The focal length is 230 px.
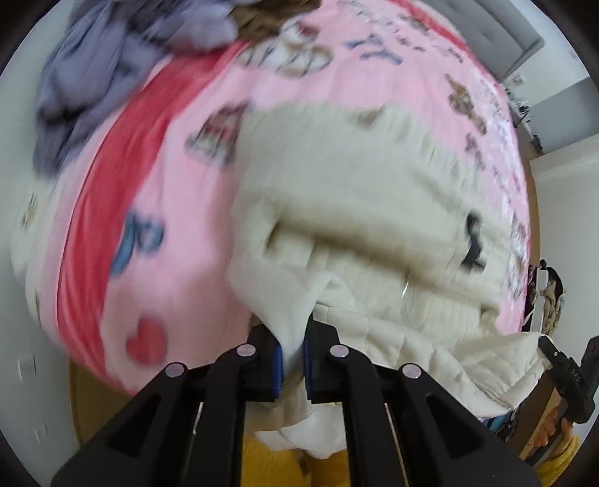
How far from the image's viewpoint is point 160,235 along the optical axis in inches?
10.93

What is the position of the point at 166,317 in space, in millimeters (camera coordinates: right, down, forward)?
(-177, 90, 273)

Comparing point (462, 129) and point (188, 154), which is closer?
point (188, 154)

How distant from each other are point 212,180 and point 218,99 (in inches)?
6.07

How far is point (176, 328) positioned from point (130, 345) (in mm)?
87

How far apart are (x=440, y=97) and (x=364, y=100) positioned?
12.22 inches

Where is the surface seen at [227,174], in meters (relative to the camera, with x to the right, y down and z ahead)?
(-0.095, -0.108, 0.299)

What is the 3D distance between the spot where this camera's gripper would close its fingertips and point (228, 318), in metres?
0.192

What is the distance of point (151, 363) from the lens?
0.854 feet

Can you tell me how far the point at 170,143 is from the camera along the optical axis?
0.282 metres

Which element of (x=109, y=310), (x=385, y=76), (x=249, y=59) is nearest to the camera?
(x=109, y=310)

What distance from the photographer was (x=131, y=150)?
26.7cm

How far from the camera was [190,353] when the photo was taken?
276 mm

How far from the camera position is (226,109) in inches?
12.09

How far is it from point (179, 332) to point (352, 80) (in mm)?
552

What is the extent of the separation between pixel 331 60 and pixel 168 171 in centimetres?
40.6

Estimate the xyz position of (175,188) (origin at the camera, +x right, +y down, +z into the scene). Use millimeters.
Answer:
(-168, -89, 282)

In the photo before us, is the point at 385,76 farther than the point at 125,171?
Yes

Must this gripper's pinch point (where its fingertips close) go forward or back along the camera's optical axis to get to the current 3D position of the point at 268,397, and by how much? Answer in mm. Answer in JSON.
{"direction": "back", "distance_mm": 60}

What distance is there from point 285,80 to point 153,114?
0.790 feet

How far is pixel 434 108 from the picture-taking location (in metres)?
0.433

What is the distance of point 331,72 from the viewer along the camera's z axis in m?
0.363

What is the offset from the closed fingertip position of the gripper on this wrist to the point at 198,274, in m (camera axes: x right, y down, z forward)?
(-0.129, -0.005, 0.157)

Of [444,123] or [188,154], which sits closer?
[188,154]

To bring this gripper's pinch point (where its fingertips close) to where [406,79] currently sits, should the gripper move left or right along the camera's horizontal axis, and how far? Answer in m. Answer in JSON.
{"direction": "right", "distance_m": 0.286}

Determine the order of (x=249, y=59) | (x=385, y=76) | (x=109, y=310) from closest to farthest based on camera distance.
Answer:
(x=109, y=310) < (x=249, y=59) < (x=385, y=76)

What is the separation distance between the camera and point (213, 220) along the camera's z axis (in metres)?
0.291
